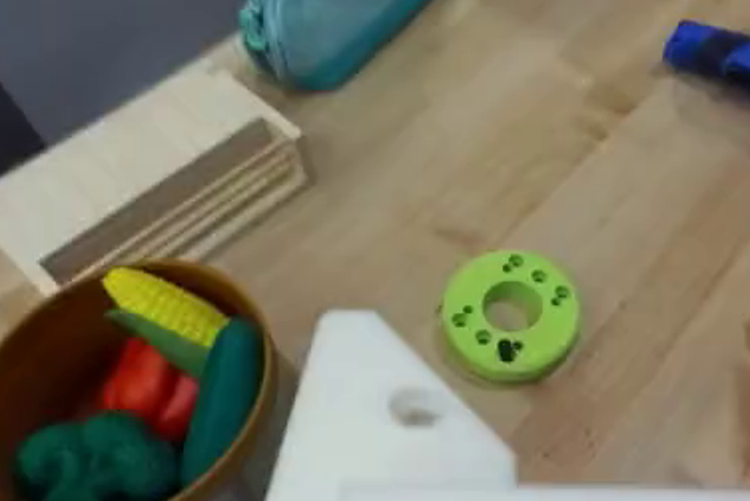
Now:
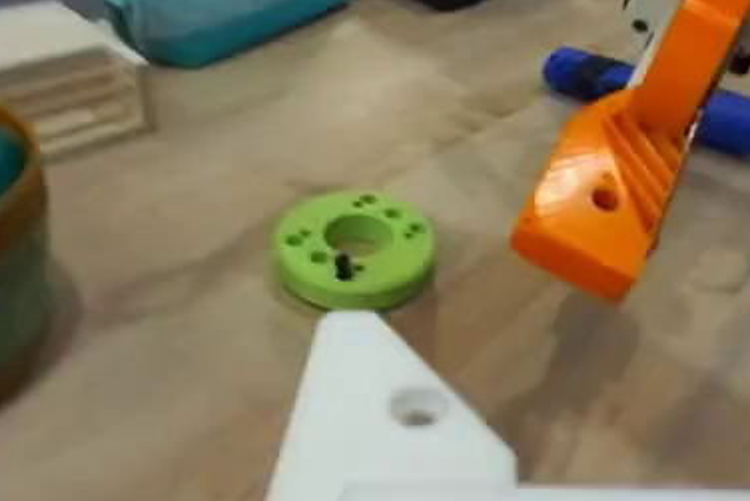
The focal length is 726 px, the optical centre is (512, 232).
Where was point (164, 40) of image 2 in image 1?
[303, 74]
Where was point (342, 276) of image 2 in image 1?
[504, 358]
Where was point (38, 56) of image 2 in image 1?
[212, 143]
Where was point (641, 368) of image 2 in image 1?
out of view
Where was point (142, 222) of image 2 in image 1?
[327, 294]
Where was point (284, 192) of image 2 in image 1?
[437, 243]
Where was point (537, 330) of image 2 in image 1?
[674, 384]
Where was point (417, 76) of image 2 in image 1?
[538, 67]
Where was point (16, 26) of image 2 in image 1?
[184, 104]
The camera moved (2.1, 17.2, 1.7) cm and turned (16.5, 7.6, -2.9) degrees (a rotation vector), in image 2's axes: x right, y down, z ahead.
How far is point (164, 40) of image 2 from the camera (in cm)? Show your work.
Match in image 1: (303, 74)
Lens distortion: small
Without the rotation = (303, 74) rotated by (-16.5, -7.6, 2.9) degrees = (203, 270)
Shift in y = 270 - 40 = 230 px
Pixels from centre = 270 - 232 = 38 px
Depth = (focal length * move down - pixels from centre * move ahead) / shift = (726 * 17.2 - 38 * 1.7) / 230 = (12487.2 - 64.6) / 230 = 12422.6 / 230 = 54.0 cm
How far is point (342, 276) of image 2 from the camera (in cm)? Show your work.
Match in image 1: (504, 358)
Lens distortion: small
Without the rotation = (504, 358) rotated by (-16.5, -7.6, 2.9) degrees = (388, 591)
Shift in y = 591 - 276 = 315 px
Pixels from centre = 591 - 232 = 359 px
Depth = (focal length * move down - pixels from centre * move ahead) / shift = (726 * 17.2 - 359 * 1.7) / 315 = (12487.2 - 610.3) / 315 = 11876.9 / 315 = 37.7 cm
